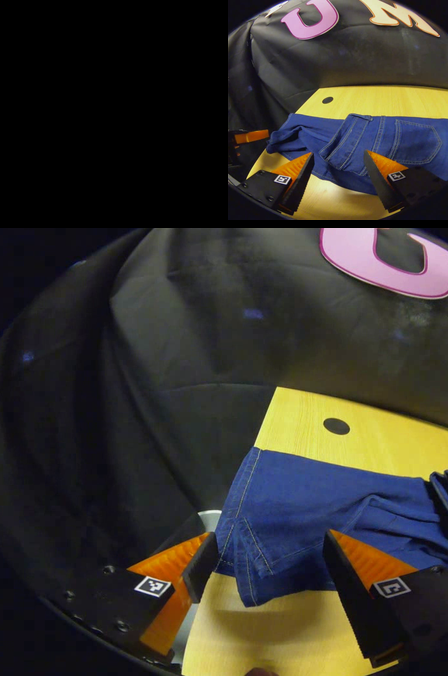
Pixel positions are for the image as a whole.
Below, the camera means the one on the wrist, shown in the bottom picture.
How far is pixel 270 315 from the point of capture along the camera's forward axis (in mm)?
312

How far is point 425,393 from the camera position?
278mm

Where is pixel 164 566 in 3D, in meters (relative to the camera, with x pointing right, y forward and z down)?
(-0.037, 0.096, 0.070)

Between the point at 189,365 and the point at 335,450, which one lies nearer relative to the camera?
the point at 335,450

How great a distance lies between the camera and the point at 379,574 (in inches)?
2.50

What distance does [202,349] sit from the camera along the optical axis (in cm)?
41.5

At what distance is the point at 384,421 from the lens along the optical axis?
1.095 ft

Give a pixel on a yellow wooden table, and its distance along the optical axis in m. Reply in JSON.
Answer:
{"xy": [378, 441], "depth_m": 0.290}

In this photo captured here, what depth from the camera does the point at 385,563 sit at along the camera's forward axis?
71 millimetres

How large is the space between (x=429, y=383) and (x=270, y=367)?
369 millimetres

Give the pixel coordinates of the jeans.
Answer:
[326,517]

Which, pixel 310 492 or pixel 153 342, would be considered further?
pixel 153 342

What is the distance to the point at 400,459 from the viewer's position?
0.26m

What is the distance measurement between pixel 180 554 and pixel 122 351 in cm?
50.4

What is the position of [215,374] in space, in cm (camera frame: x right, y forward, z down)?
(-2.7, 45.7, -20.3)

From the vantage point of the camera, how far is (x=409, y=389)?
0.30m

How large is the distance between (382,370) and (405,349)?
7.9cm

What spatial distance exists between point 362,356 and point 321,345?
8.7 centimetres
